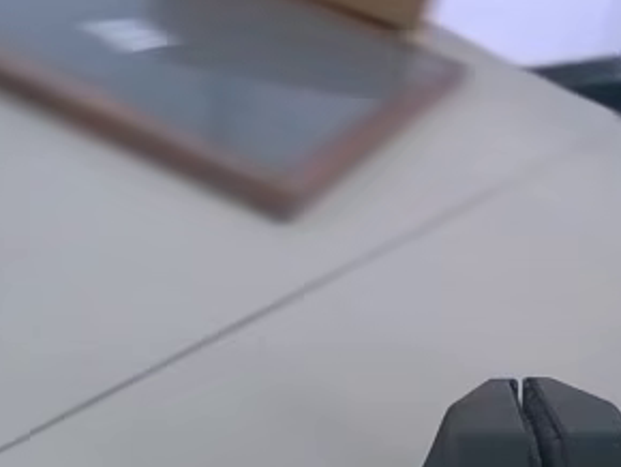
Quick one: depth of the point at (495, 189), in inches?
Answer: Depth: 19.8 inches.
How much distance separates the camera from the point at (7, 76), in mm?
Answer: About 452 millimeters.
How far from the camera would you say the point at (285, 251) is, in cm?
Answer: The camera is 39.1 centimeters from the point at (285, 251).
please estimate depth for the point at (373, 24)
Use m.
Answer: It's 0.703 meters away.
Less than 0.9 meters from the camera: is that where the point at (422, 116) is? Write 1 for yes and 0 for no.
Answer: 1
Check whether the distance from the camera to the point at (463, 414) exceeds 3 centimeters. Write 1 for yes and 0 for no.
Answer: 1
